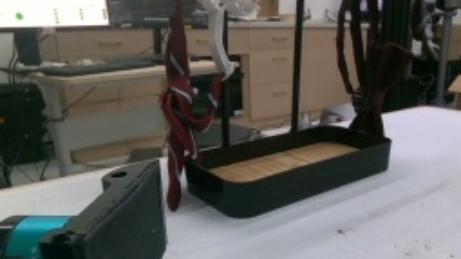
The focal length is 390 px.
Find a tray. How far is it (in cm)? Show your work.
Pixel: (235, 169)
Edges: (189, 191), (389, 150)
Size in pixels = √((389 - 189)² + (191 - 150)²) = 204 px
Real size ≈ 19.9 cm
Depth = focal length · real size / size in pixels = 390 · 19.9 / 204 = 38.0 cm
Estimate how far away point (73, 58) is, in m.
2.248
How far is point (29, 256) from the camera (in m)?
0.076
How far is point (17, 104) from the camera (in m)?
2.287
